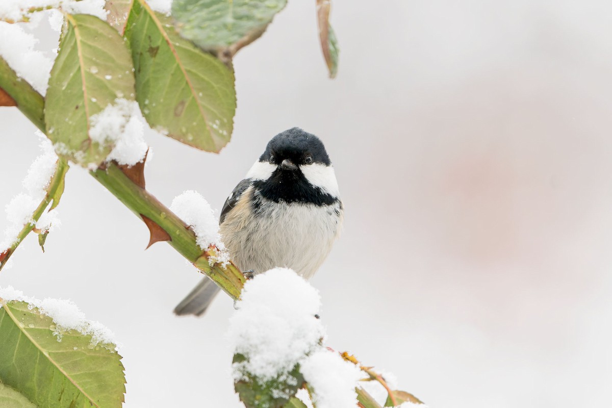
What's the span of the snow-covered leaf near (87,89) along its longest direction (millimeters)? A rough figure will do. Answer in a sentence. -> I'd say 57 mm.
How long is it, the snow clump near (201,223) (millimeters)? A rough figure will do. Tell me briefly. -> Estimated 36 mm.
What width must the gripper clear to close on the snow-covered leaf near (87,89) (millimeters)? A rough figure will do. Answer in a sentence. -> My estimate is 33 mm.
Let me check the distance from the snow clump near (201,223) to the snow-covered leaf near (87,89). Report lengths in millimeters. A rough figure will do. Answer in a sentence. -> It comes to 74 mm.
